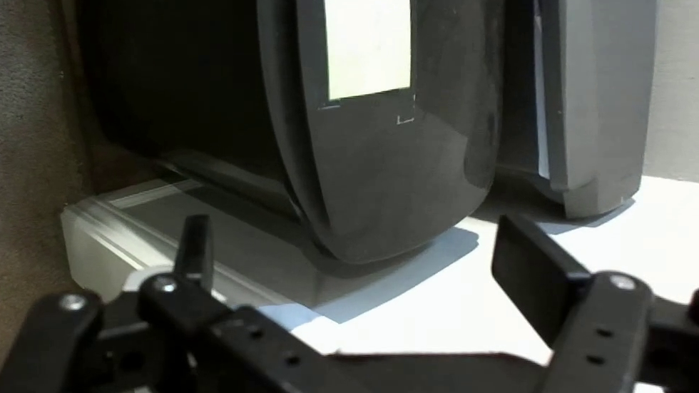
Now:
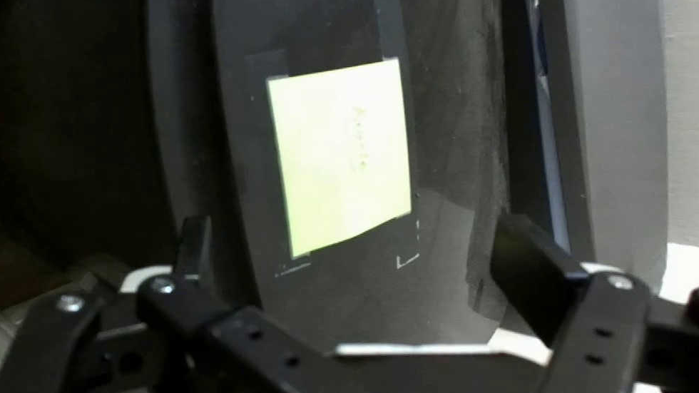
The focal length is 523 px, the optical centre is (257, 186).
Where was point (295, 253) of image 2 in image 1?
[331, 97]
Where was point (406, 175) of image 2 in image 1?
[408, 61]
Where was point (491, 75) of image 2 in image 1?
[485, 7]
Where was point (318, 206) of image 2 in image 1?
[348, 69]
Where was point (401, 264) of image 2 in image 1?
[400, 122]
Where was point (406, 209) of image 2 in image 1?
[406, 85]
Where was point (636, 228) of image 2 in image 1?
[607, 147]
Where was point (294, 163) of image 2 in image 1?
[335, 40]
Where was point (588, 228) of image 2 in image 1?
[562, 139]
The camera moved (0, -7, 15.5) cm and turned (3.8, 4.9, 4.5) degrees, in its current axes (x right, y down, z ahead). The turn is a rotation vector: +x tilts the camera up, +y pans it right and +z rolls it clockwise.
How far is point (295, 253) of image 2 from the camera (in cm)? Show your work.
Same point in image 1: (331, 97)
Lens distortion: small
Without the rotation = (331, 97) rotated by (-3.8, -4.9, -4.5) degrees = (280, 129)
Shift in y = 129 - 253 = -124 px
Pixels from centre = 129 - 186 = -57 px
Depth = (focal length · move down - pixels from centre · move ahead) / shift = (523 · (-7) - (-57) · 15.5) / (-124) = (-3661 - (-883.5)) / (-124) = -2777.5 / (-124) = 22.4 cm
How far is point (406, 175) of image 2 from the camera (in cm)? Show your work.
Same point in image 1: (408, 61)
Lens distortion: small
Without the rotation = (408, 61) rotated by (-3.8, -4.9, -4.5) degrees = (350, 90)
Shift in y = 90 - 175 = -85 px
Pixels from centre = 90 - 186 = -96 px
Depth = (focal length · move down - pixels from centre · move ahead) / shift = (523 · (-7) - (-96) · 15.5) / (-85) = (-3661 - (-1488)) / (-85) = -2173 / (-85) = 25.6 cm
